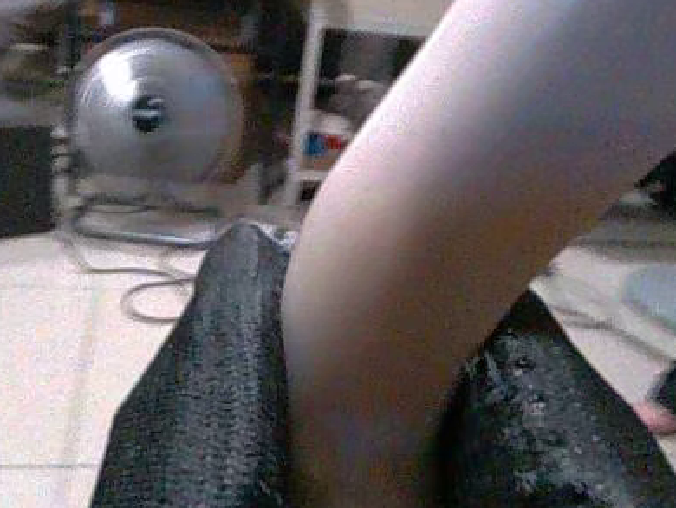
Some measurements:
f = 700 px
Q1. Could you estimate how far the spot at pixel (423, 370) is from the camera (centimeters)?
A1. 6.8cm

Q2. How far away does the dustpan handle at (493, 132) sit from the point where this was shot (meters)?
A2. 0.061m

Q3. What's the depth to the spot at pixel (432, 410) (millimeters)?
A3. 71mm

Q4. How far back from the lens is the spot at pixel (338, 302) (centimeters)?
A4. 6.7cm

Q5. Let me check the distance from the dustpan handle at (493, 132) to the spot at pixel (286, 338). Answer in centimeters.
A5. 2.9cm

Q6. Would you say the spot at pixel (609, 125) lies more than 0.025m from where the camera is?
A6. yes

